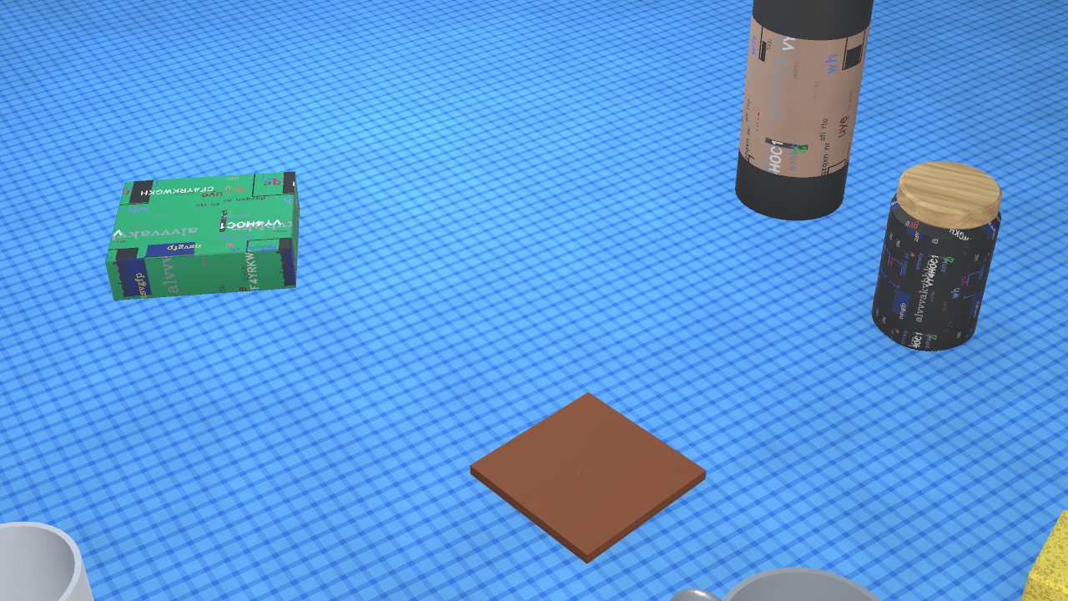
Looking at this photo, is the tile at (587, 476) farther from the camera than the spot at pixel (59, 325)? No
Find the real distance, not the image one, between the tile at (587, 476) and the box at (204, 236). 14.0 in
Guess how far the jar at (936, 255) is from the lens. 34.6 in
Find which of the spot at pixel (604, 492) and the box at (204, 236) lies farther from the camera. The box at (204, 236)
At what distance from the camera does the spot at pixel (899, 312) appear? 36.1 in
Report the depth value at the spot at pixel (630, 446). 33.1 in
